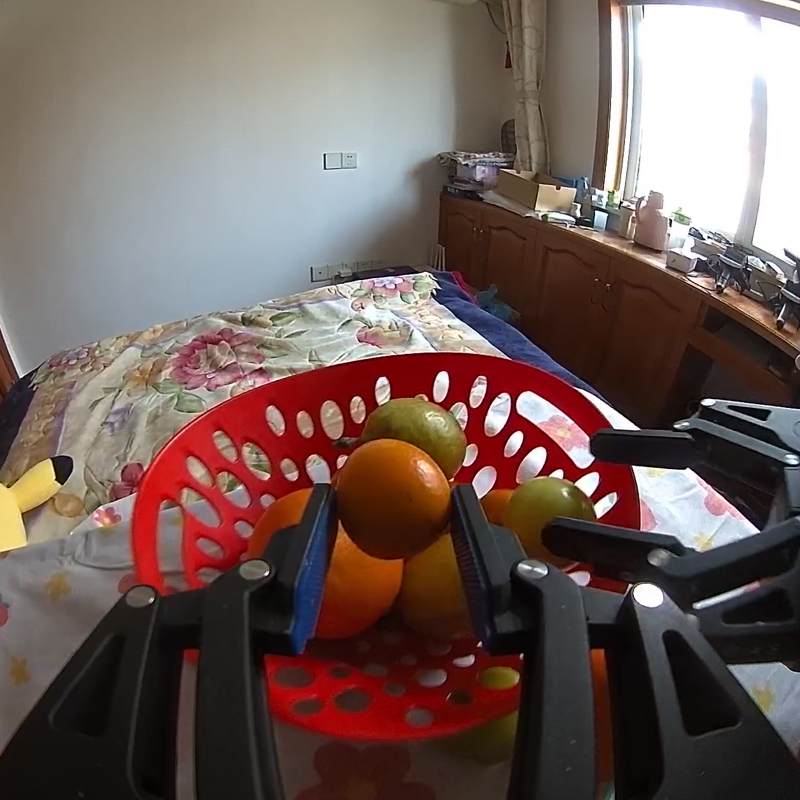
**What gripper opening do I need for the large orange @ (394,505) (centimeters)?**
3.3 centimeters wide.

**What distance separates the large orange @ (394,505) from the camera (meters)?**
Close to 0.106 meters.

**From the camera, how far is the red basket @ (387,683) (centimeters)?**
Maybe 14.4 centimeters.

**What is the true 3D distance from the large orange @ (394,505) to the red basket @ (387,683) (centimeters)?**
Estimated: 10.9 centimeters.

